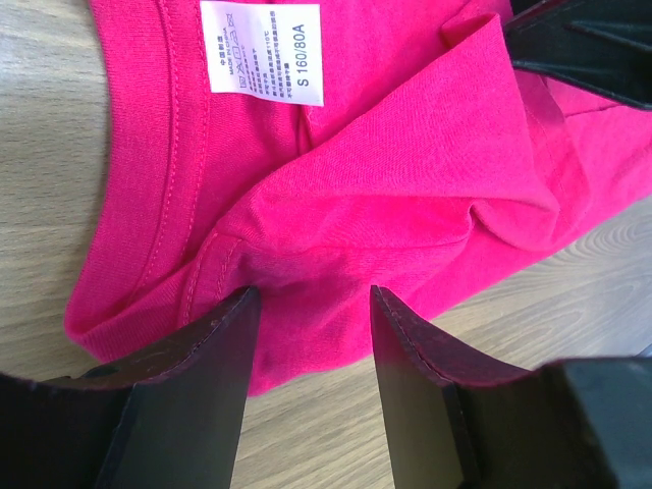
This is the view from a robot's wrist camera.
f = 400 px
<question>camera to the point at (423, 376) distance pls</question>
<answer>The depth is 0.067 m.</answer>
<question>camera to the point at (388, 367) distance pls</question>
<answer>The depth is 0.104 m.</answer>
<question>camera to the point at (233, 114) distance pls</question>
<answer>The depth is 0.129 m.</answer>
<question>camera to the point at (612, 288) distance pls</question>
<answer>The depth is 0.428 m.</answer>
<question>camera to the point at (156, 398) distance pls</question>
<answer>The depth is 0.063 m.</answer>
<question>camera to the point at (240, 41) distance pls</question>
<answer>The depth is 0.107 m.</answer>
